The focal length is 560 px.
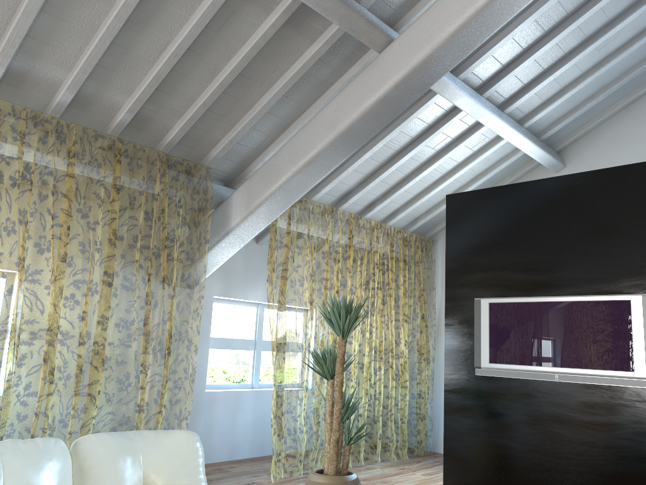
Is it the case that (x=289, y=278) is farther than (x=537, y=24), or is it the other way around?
(x=289, y=278)

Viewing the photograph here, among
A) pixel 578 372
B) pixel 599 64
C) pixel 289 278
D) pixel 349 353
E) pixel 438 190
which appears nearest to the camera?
pixel 578 372

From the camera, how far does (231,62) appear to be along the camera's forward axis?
3921 millimetres

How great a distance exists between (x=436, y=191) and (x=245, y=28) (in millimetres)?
3168

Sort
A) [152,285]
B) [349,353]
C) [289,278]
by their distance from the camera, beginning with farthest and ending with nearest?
[349,353] > [289,278] > [152,285]

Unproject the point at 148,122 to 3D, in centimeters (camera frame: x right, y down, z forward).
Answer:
(-131, -90, 421)

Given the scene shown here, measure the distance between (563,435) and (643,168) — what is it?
6.73ft

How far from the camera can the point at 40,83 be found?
144 inches

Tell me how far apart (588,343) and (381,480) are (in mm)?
2205

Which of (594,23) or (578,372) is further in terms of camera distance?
(594,23)

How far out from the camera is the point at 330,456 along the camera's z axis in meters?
3.95

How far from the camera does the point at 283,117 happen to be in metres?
4.59

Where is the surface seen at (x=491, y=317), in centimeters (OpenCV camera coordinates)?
(140, 62, 465)

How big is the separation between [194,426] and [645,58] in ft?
18.1

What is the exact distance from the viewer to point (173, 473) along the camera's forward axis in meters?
2.06

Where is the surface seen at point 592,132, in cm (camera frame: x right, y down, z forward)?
(291, -118, 605)

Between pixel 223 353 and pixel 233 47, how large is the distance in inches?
126

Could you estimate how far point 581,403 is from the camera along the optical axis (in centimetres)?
411

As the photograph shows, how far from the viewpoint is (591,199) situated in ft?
14.1

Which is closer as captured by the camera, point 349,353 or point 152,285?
point 152,285

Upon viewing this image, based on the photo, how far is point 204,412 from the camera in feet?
17.7

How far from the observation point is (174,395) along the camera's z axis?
31.3ft

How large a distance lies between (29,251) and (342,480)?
270 inches
